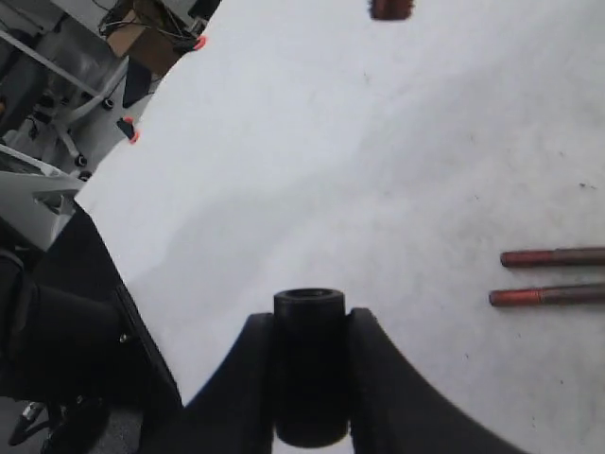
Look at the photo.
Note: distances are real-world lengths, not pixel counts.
Query: Report the point-to-point distance between the spot at pixel 338,305 and the spot at pixel 561,27.
Result: About 11.7 inches.
Query: What depth does the camera see the spot at pixel 211,48 at?
Result: About 23.2 inches.
Query: How much is the distance from the spot at pixel 366,148 to the spot at pixel 431,429?
Result: About 12.3 inches.
